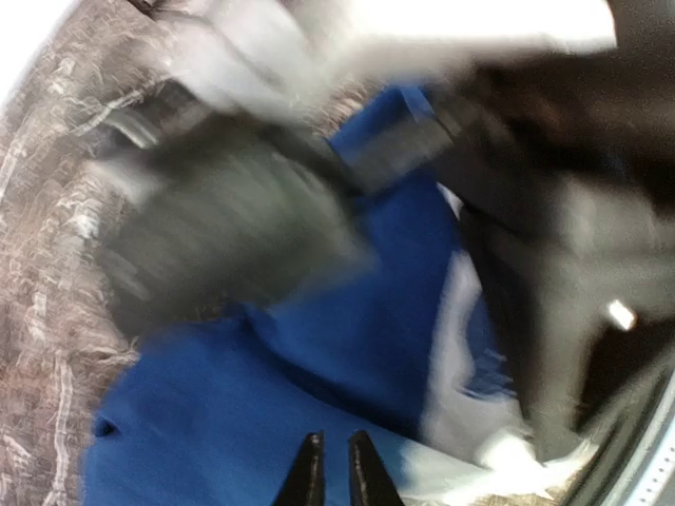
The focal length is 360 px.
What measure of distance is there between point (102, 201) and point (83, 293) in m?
0.08

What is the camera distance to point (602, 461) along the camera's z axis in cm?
20.4

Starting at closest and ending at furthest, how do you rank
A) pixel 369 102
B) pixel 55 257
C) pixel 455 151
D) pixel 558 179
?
pixel 558 179 → pixel 455 151 → pixel 369 102 → pixel 55 257

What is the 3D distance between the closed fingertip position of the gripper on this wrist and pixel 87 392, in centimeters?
26.4

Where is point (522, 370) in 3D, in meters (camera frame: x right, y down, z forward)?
(0.038, 0.023, 0.062)

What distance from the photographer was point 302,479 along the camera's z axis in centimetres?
6.8

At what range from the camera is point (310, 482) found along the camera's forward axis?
0.218 ft

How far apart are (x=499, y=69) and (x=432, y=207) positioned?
0.477 ft

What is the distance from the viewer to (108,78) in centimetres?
27.1

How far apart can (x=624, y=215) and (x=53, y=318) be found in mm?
361

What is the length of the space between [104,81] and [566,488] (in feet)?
1.78

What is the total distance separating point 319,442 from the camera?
83 mm

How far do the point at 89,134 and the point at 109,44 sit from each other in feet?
0.34

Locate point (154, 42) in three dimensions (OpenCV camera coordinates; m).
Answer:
(-0.162, -0.197, 0.270)

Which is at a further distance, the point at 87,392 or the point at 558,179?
the point at 87,392

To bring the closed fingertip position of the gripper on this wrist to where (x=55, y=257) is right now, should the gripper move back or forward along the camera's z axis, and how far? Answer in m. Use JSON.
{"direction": "forward", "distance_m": 0.165}

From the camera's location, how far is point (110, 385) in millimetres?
243

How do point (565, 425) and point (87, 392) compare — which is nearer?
point (565, 425)

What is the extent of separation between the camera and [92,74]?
0.27 metres

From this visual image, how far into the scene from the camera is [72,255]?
256 mm

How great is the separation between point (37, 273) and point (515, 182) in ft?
1.19

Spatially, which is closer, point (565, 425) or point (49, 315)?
point (565, 425)

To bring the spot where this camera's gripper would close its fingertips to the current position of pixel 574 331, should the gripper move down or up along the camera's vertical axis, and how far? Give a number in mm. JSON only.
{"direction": "up", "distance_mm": 42}

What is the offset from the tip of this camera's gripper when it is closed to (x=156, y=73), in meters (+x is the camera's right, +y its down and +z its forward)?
(-0.153, -0.213, 0.173)

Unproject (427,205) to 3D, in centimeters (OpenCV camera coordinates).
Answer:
(5.4, -2.7, 19.0)

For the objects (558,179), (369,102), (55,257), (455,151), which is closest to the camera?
(558,179)

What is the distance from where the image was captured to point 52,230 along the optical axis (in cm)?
26.1
